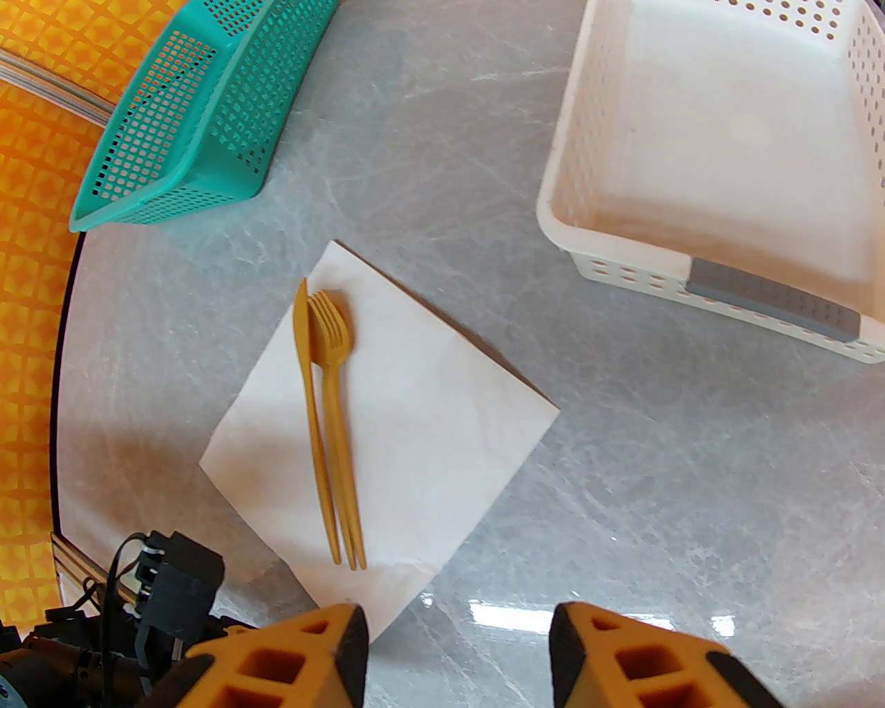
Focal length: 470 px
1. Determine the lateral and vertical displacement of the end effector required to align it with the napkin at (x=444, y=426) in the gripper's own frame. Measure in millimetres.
Left 5 millimetres, then down 62 millimetres.
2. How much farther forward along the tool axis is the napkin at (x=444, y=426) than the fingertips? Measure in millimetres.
About 169 millimetres.
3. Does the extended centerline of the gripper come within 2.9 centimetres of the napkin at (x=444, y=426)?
No.
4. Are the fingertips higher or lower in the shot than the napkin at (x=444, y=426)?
Lower.
